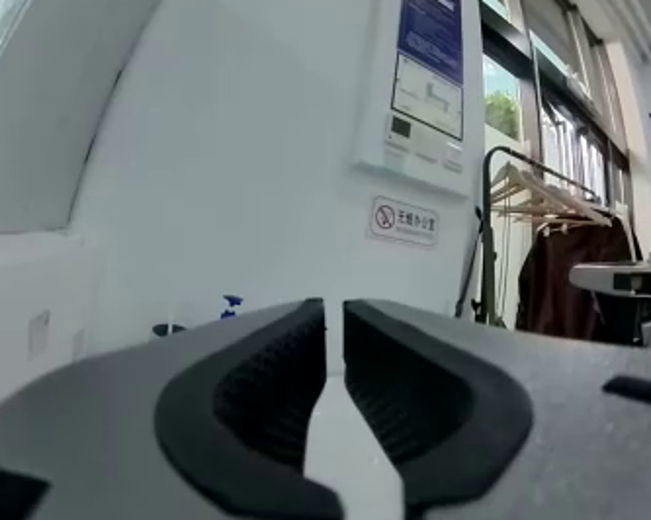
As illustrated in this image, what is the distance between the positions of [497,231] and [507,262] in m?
0.213

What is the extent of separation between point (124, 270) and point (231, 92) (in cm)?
45.8

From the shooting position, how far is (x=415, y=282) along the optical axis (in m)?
0.881

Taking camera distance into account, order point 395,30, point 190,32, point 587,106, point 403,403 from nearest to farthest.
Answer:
1. point 403,403
2. point 190,32
3. point 395,30
4. point 587,106

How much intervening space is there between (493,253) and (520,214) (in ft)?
1.285

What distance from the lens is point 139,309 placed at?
582 millimetres

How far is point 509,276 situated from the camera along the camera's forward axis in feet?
4.731

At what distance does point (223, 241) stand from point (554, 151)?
247.2 cm

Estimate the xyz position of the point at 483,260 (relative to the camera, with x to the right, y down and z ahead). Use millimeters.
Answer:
(483, 24, 868)

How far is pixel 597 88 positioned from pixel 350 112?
4169 millimetres

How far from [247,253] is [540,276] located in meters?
1.416

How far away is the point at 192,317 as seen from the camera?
2.073 ft

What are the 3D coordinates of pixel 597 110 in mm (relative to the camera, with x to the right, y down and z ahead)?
(2836, -1295, 2102)

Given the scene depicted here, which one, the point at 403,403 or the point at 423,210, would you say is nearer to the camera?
the point at 403,403

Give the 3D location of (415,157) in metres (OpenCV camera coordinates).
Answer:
(0.259, -0.282, 0.782)

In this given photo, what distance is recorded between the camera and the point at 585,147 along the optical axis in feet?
6.782

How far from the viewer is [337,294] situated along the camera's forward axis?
0.772 meters

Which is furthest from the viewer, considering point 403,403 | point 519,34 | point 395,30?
point 519,34

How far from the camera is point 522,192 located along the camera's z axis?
99.1cm

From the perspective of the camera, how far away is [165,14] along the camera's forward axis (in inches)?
19.01

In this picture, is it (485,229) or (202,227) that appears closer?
(202,227)

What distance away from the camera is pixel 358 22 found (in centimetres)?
69.6

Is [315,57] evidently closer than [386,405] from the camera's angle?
No
